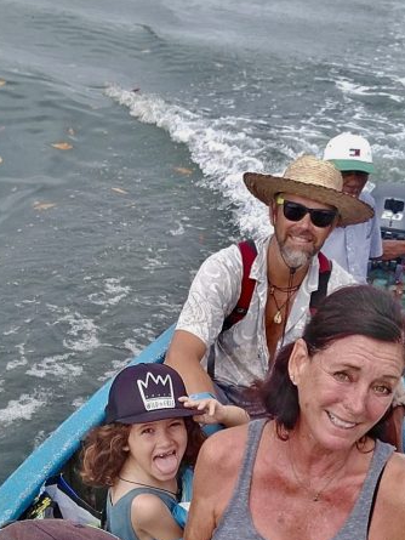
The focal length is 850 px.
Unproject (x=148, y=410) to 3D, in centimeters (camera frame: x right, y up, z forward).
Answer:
(-20, -51, 307)

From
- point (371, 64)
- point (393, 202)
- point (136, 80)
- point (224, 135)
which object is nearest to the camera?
point (393, 202)

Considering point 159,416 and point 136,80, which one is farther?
point 136,80

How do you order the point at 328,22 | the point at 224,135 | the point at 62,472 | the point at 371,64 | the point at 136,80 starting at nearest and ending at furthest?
the point at 62,472 → the point at 224,135 → the point at 136,80 → the point at 371,64 → the point at 328,22

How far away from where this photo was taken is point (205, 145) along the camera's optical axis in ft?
42.0

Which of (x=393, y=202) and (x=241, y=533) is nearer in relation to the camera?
(x=241, y=533)

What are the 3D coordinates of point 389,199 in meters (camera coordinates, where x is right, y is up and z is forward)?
(1.47, 0.54, 6.71)

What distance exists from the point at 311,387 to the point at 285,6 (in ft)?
97.0

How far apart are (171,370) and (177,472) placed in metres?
0.41

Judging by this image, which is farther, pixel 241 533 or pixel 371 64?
pixel 371 64

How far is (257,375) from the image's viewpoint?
13.0 feet

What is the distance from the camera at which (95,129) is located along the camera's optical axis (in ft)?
43.5

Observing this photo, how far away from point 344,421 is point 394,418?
860mm

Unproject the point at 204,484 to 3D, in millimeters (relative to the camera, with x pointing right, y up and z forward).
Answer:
(5, -613, 2376)

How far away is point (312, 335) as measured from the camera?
2.37 metres

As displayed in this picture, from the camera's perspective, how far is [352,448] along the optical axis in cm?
232

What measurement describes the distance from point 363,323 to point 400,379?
22cm

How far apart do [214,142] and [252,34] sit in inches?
448

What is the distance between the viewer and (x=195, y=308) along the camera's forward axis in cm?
372

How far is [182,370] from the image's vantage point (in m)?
3.61

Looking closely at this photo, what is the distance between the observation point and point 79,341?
23.7 feet

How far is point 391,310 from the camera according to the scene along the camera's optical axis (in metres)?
2.35

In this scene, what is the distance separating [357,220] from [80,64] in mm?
14442
